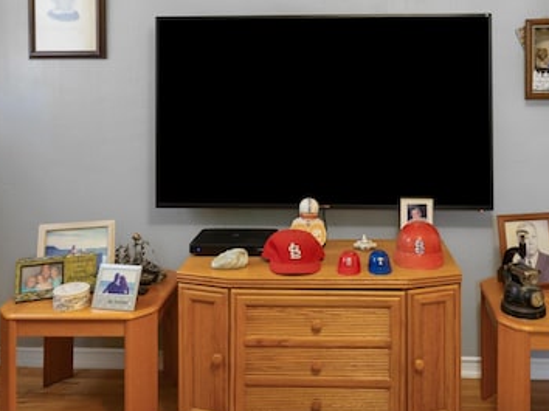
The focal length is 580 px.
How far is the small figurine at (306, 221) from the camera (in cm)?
234.8
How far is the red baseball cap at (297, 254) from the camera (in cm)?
211.5
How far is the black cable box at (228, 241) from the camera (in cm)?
236.1
